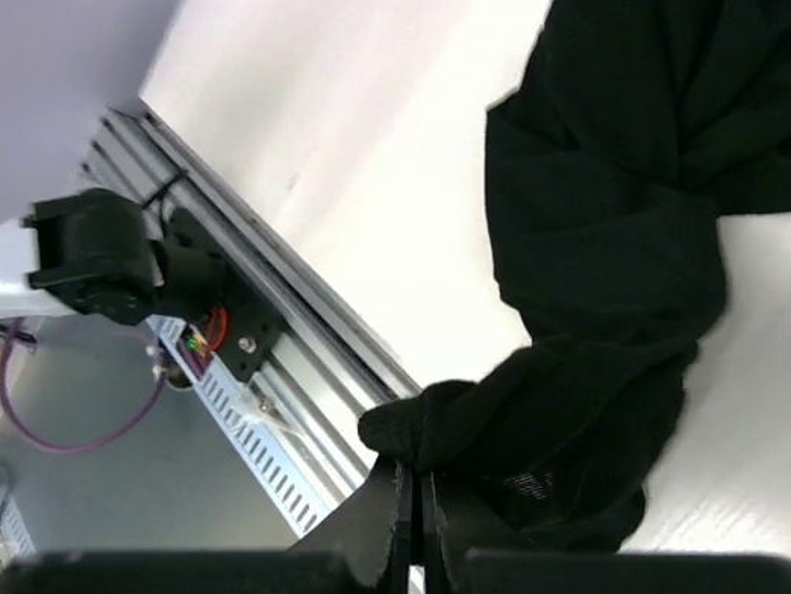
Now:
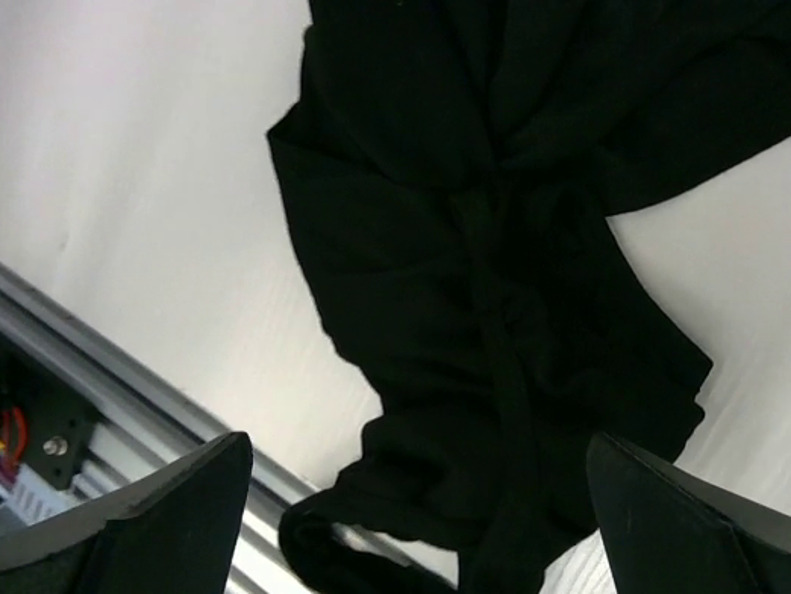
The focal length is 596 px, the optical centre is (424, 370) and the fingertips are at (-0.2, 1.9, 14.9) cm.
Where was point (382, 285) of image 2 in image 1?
[557, 243]
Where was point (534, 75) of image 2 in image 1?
[729, 82]
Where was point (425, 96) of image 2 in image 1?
[631, 91]
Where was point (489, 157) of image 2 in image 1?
[673, 148]
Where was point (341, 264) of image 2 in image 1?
[525, 225]
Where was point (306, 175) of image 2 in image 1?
[512, 149]
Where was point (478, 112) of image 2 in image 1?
[672, 109]
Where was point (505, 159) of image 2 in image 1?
[686, 152]
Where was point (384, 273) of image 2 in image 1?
[561, 233]
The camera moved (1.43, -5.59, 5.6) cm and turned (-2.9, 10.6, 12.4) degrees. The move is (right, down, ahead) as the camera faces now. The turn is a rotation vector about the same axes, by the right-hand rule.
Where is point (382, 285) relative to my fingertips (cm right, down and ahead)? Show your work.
In image 1: (557, 243)
Lens distortion: small
With the camera's turn undone = (557, 243) rotated by (2.9, -10.6, -12.4) degrees = (413, 200)
Parallax in y = 200 − 285 = -85 px
Pixels from centre = 200 − 370 = -170 px
Depth = (focal length × move down − pixels from centre × move ahead) ÷ parallax = (596 × (-5.59) − (-170) × 5.6) ÷ (-85) = (-3331.64 − (-952)) ÷ (-85) = -2379.64 ÷ (-85) = 28.0 cm
Right of the camera = (x − centre x) × depth ÷ focal length = (382 − 424) × 28.0 ÷ 596 = -2.0 cm
Down from the camera = (y − centre y) × depth ÷ focal length = (285 − 370) × 28.0 ÷ 596 = -4.0 cm
From the fingertips = (right, down, depth) − fingertips = (-2.0, -4.0, 28.0) − (-0.2, 1.9, 14.9) = (-1.8, -5.9, 13.1) cm
Between the fingers? no
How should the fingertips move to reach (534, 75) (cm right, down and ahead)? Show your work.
In image 1: (729, 82)
Lens distortion: small
With the camera's turn undone = (729, 82) rotated by (2.9, -10.6, -12.4) degrees = (540, 18)
Parallax in y = 18 − 75 = -57 px
Pixels from centre = 18 − 370 = -352 px
Depth = (focal length × move down − pixels from centre × move ahead) ÷ parallax = (596 × (-5.59) − (-352) × 5.6) ÷ (-57) = (-3331.64 − (-1971.2)) ÷ (-57) = -1360.44 ÷ (-57) = 23.9 cm
Right of the camera ≈ 4.5 cm
Down from the camera ≈ -12.0 cm
From the fingertips = (right, down, depth) − fingertips = (4.5, -12.0, 23.9) − (-0.2, 1.9, 14.9) = (4.7, -13.9, 9.0) cm
Between the fingers? no
